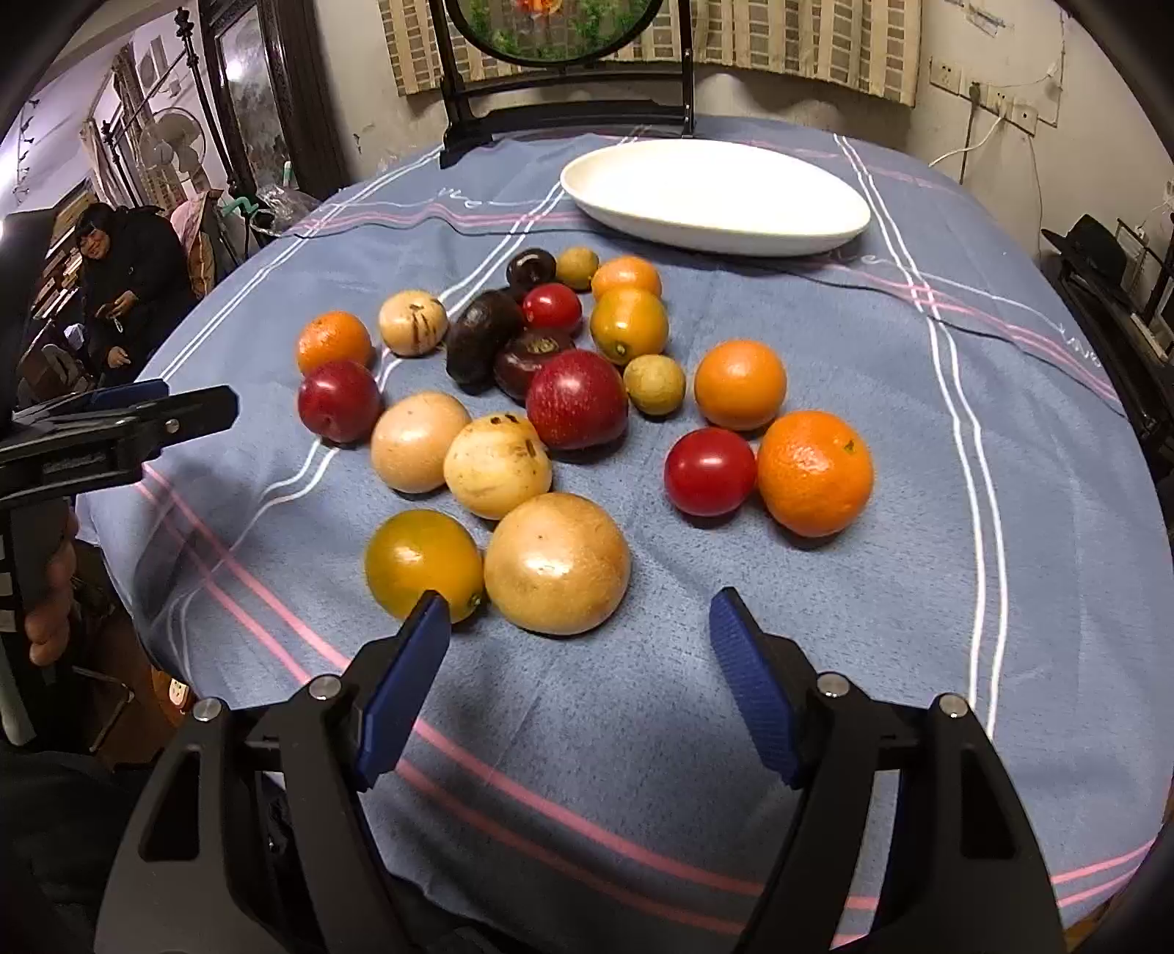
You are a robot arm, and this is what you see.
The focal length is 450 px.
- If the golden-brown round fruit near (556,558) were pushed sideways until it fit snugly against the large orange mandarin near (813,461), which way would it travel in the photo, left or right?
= right
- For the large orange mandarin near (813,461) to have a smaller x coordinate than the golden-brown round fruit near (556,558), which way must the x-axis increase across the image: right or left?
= left
